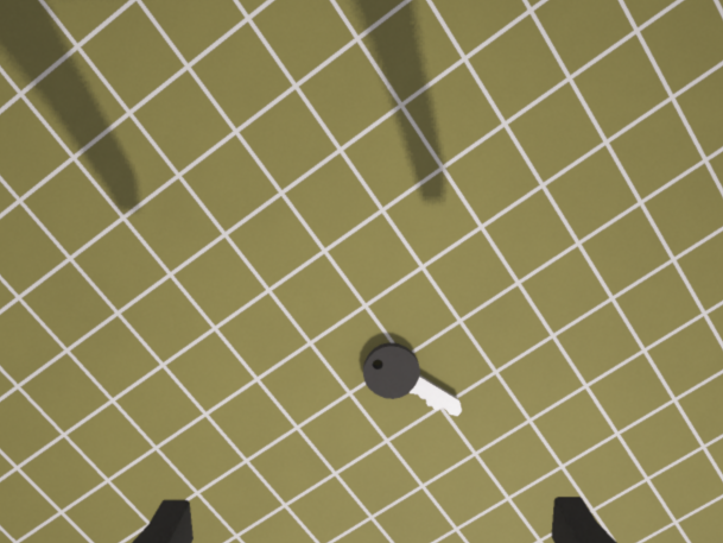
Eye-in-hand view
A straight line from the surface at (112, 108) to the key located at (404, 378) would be 5.4 inches long.
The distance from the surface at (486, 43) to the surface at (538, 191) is 2.1 inches.
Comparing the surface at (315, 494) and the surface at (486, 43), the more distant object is the surface at (315, 494).
